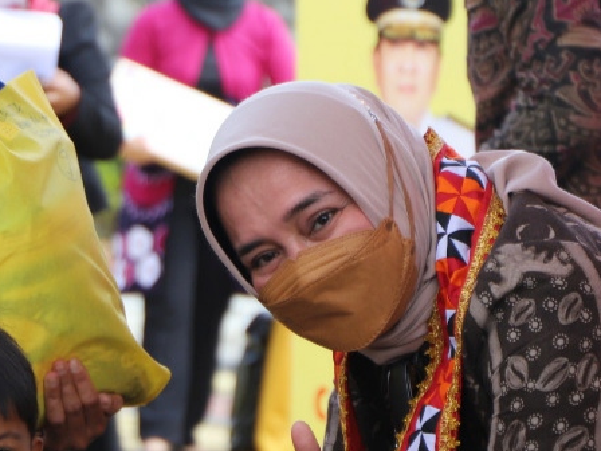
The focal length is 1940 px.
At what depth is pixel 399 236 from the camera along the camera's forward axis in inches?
101

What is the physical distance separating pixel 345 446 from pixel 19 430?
474 millimetres

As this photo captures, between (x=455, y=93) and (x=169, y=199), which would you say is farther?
(x=169, y=199)

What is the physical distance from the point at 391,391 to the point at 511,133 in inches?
45.3

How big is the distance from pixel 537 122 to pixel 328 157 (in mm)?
1244

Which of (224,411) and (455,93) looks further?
(224,411)

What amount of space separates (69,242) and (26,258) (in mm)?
88

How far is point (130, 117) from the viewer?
8.23 meters

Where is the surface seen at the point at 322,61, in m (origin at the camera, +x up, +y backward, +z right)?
(0.58, -6.90, 0.08)

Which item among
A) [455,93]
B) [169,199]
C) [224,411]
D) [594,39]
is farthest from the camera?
[224,411]

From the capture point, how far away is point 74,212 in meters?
2.81

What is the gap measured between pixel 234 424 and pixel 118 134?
14.6 feet

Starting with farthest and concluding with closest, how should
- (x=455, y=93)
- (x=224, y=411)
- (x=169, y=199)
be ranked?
(x=224, y=411), (x=169, y=199), (x=455, y=93)

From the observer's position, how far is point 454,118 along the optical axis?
20.7ft

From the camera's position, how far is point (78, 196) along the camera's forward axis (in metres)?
2.83

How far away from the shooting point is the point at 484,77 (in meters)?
3.92

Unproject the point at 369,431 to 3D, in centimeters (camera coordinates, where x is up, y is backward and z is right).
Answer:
(-30, -284, 10)

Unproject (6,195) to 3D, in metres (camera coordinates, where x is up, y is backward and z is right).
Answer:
(0.04, -2.71, -0.41)

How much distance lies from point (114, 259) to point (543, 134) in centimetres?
539

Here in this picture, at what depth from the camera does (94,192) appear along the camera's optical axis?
193 inches

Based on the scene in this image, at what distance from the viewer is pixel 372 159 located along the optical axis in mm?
2585

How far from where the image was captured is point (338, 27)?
22.5ft

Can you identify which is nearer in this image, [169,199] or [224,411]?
[169,199]
